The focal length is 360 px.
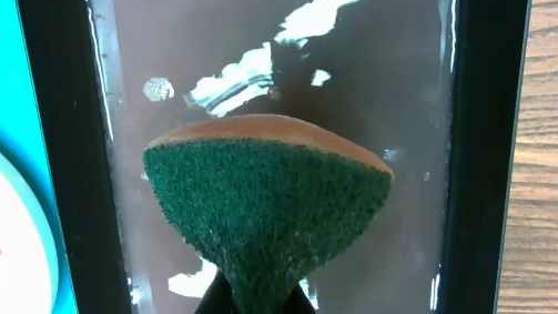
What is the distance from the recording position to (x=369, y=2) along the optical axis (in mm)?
161

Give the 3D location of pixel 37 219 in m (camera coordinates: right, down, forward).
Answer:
(-0.137, 0.035, 0.195)

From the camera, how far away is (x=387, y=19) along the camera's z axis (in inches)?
6.41

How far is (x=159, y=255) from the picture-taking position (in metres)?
0.201

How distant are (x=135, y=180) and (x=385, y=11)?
0.150 metres

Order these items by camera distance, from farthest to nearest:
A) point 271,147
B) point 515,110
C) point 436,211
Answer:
point 436,211, point 515,110, point 271,147

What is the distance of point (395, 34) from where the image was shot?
164 millimetres

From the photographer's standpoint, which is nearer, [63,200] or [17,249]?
[63,200]

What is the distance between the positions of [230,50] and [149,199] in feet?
0.299

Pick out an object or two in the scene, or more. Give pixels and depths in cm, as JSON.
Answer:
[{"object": "sponge", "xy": [269, 211], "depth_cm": 7.2}, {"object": "wet black tray", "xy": [407, 83], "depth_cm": 16.9}]

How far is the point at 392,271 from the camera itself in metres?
0.194

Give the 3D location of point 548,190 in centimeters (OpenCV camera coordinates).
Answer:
(12.9, 1.6, 18.1)

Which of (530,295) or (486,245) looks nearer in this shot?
(486,245)

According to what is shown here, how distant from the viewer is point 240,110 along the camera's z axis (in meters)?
0.177

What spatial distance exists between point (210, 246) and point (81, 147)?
126 millimetres

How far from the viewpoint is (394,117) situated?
174mm

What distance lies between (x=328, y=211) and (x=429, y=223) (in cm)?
13.0

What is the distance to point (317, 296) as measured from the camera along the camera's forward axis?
0.660ft
